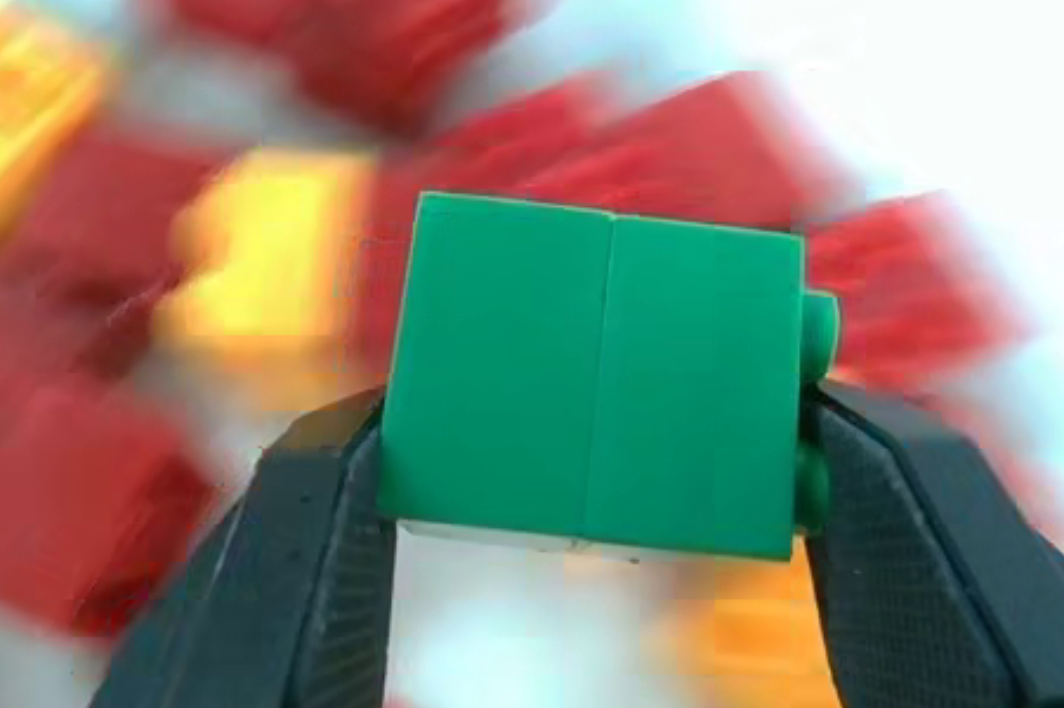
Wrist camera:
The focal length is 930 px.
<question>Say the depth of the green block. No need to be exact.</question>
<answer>9 cm from the camera.</answer>
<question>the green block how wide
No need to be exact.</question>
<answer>About 4 cm.</answer>
